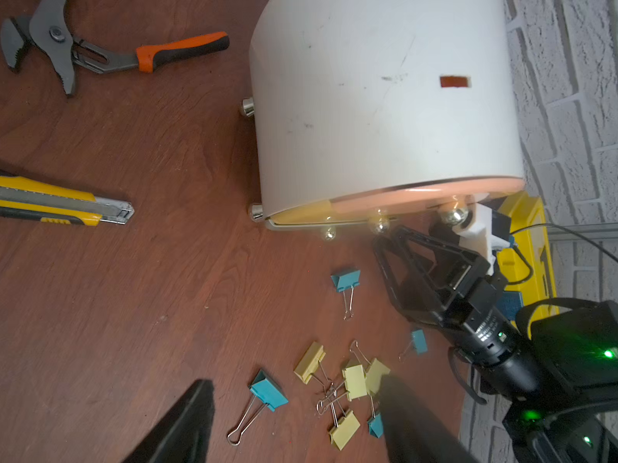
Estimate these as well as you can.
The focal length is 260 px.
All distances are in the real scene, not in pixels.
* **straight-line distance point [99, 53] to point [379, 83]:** 10in
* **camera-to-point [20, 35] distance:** 8in
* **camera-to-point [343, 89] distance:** 7in
